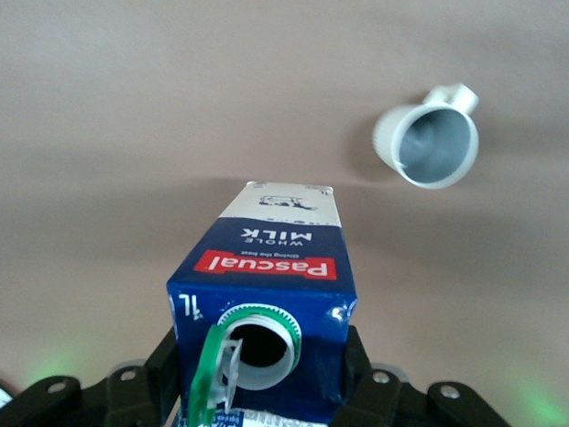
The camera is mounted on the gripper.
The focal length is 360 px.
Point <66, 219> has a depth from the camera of 48cm.
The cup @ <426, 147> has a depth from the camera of 43cm.
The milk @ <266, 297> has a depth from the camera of 13cm.
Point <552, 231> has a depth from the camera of 48cm.
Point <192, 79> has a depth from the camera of 42cm.
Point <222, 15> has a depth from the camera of 40cm.
